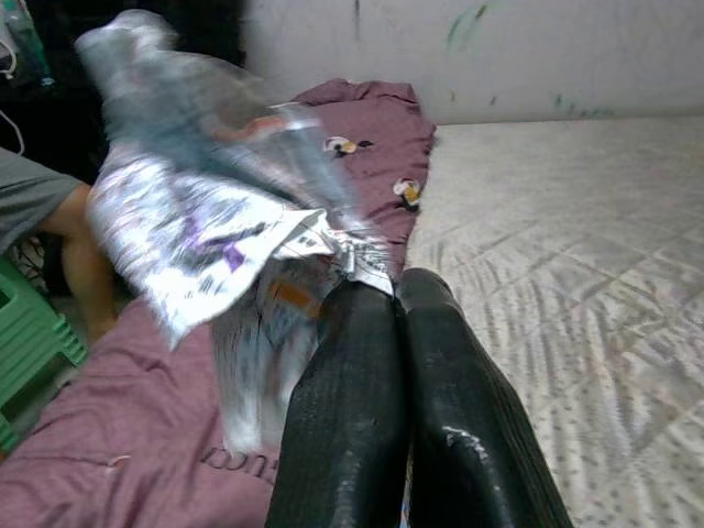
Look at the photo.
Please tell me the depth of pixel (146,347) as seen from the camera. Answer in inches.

~24.4 in

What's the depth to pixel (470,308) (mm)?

~658 mm

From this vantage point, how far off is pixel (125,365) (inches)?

~23.4 in

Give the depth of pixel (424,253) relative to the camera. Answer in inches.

~31.2 in

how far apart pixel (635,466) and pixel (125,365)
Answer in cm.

~60.4 cm

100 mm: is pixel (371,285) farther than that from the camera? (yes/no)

no

